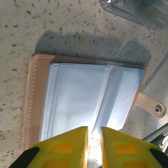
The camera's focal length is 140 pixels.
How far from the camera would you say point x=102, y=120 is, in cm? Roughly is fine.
Close to 16 centimeters.
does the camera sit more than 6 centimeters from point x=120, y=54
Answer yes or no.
yes
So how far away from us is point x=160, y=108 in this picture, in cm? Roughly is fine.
Point x=160, y=108 sits about 18 centimeters away.
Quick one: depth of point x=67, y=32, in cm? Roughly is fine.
Estimated at 10 centimeters.
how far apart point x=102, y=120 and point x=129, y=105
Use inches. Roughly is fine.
~2 inches
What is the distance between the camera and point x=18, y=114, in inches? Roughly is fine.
Maybe 4 inches.
